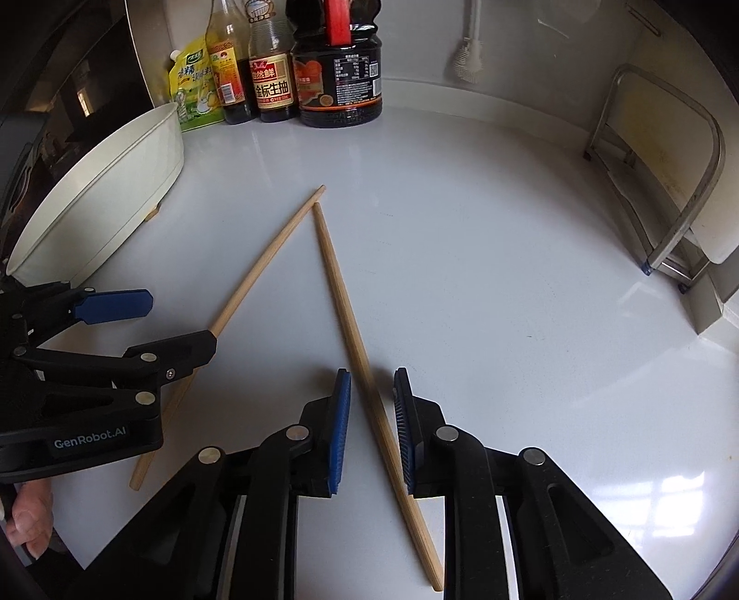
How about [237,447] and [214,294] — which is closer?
[237,447]

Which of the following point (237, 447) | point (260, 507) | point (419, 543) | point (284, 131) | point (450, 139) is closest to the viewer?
point (260, 507)

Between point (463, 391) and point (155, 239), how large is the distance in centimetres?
26.0

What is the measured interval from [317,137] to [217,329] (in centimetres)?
23.0

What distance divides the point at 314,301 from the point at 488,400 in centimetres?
10.3

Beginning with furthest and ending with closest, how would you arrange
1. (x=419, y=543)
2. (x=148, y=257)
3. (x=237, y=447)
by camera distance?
(x=148, y=257) → (x=237, y=447) → (x=419, y=543)

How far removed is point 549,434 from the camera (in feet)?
0.37

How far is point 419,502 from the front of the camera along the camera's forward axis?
10.1 centimetres

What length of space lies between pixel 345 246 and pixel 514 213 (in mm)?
133

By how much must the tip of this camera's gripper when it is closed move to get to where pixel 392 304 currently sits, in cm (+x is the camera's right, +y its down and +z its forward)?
(1.0, -4.2, 2.1)

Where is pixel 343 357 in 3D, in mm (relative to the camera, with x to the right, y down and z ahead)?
(-13, 21, 136)

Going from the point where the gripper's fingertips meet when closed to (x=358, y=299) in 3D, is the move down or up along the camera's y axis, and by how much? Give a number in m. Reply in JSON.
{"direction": "up", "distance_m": 0.045}

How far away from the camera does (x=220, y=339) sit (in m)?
0.14

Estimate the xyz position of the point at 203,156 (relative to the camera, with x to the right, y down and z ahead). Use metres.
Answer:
(-0.204, -0.192, 0.262)

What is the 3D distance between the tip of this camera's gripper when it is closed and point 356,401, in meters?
0.009

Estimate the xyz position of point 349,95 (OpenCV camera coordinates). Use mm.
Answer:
(-22, -231, 234)

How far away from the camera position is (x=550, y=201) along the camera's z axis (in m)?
0.20

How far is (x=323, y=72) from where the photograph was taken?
20.6cm

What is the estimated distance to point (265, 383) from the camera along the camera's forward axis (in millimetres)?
129

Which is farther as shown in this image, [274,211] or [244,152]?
[244,152]

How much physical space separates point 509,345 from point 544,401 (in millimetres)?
35

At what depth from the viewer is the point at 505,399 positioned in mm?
123

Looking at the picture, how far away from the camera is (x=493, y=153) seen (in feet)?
0.78

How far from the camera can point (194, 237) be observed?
7.27 inches

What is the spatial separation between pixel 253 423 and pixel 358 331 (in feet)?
0.23

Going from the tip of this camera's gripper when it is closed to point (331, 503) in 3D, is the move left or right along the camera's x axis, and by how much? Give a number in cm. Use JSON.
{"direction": "left", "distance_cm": 1.8}

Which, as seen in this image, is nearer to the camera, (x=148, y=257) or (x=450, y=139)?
(x=148, y=257)
